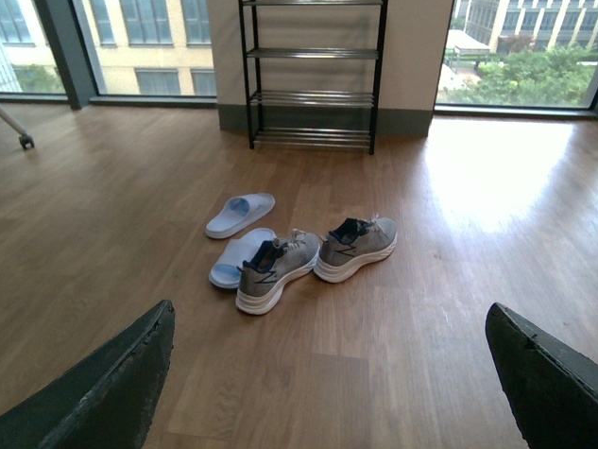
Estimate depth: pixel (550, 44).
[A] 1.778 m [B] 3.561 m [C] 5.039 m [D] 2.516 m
A
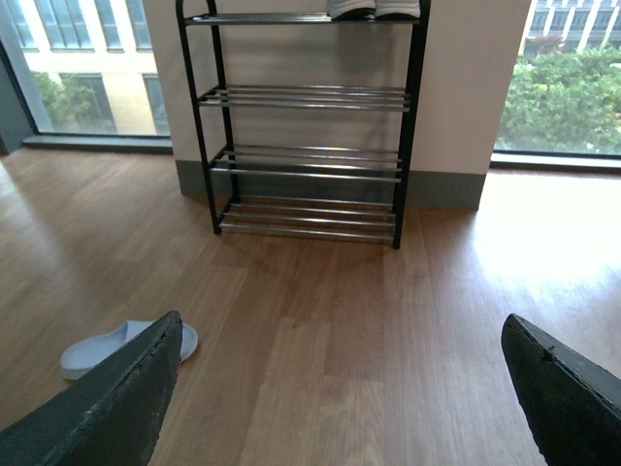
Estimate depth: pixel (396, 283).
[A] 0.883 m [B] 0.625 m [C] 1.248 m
A
